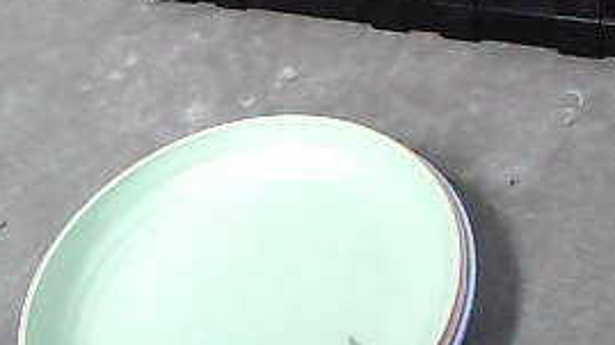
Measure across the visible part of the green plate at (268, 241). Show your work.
True span: about 20.3 cm
Edges: (18, 339), (461, 255)
Apparent span = sqrt((461 - 18)^2 + (339 - 255)^2) = 451 px
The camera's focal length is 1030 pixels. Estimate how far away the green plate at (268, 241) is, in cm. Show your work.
Depth = focal length * true span / apparent span = 1030 * 20.3 / 451 = 46.4 cm
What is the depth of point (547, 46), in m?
0.540
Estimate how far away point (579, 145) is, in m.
0.490
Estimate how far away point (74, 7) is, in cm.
73.8
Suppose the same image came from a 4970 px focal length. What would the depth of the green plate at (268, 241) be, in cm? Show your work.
Depth = focal length * true span / apparent span = 4970 * 20.3 / 451 = 223.7 cm
